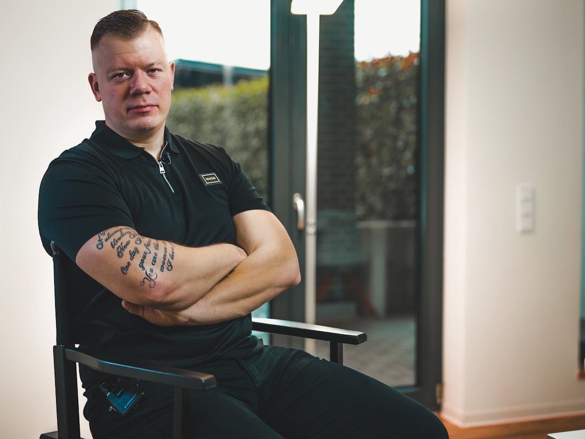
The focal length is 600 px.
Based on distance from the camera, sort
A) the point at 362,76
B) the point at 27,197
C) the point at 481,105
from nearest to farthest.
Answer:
the point at 27,197, the point at 481,105, the point at 362,76

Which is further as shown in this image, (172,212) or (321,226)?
(321,226)

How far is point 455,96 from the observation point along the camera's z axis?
299cm

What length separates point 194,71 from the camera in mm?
5614

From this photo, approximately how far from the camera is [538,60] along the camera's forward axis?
3008 mm

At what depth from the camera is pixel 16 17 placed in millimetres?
2311

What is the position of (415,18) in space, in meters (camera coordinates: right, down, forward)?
(0.63, -1.03, 3.11)

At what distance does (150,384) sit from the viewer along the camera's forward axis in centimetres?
141

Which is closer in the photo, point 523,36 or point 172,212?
point 172,212

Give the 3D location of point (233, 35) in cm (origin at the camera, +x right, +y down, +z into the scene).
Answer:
(-38, -118, 383)

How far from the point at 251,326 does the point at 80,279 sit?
1.68ft

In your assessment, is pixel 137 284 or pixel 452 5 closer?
pixel 137 284

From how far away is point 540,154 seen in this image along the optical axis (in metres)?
3.04

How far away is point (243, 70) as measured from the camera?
5370mm

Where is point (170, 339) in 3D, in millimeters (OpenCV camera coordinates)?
(-305, 300, 1476)

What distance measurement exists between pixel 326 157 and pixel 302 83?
0.56 m

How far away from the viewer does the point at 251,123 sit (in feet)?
18.5

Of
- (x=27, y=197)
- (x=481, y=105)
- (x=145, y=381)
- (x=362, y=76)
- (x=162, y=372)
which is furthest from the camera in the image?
(x=362, y=76)

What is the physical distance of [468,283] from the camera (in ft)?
9.70

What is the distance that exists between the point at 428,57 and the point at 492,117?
43 centimetres

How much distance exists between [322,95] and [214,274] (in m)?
1.94

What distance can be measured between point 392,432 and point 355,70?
2.30 metres

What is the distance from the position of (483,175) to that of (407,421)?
5.65ft
